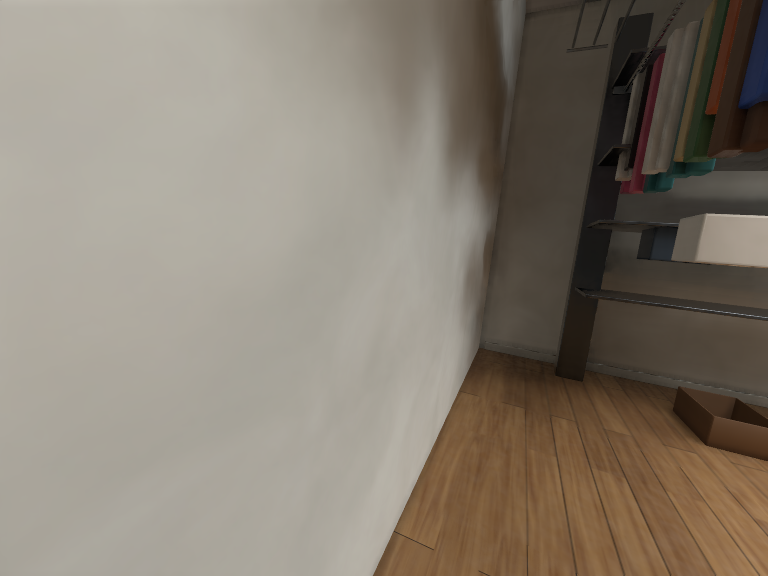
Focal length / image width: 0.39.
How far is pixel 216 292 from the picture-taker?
31.1cm

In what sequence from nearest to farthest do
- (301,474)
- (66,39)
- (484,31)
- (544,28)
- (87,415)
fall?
(66,39) < (87,415) < (301,474) < (484,31) < (544,28)

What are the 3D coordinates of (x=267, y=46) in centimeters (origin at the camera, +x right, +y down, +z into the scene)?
(-11.9, -24.6, 32.5)

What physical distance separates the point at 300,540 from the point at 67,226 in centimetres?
56.0

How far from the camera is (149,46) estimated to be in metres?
0.230

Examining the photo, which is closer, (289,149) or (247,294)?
(247,294)

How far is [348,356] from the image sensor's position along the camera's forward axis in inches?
23.19

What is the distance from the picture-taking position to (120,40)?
0.214 meters

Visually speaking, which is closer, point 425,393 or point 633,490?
point 425,393

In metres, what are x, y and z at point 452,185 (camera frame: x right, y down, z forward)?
(0.249, -0.372, 1.156)

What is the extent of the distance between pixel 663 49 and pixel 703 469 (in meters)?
2.262

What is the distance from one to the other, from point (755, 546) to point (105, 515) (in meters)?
1.952

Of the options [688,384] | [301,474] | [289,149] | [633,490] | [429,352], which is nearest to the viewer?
[289,149]

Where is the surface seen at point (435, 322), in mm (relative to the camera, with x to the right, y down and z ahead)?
(197, 132, 1218)

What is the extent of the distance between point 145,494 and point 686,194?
11.291 ft

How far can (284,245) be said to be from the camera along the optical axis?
0.390 metres

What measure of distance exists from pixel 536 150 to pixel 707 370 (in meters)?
2.227

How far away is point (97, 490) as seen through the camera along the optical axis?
24.0 cm

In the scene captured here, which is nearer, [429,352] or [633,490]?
[429,352]

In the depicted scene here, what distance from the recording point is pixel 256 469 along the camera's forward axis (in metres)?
0.400

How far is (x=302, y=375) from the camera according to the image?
0.463 meters

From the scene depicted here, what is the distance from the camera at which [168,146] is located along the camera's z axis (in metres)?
0.252

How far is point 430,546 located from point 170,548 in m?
1.006
